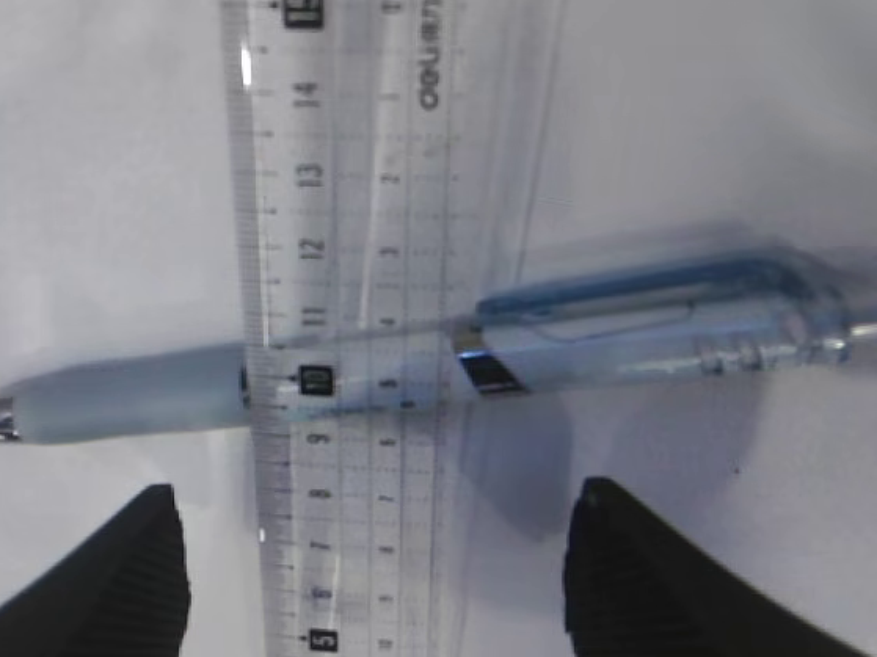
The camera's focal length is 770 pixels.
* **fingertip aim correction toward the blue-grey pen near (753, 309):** 5.2 cm right, 3.3 cm up
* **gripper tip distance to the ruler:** 4.3 cm
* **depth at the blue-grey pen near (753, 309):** 10.6 cm
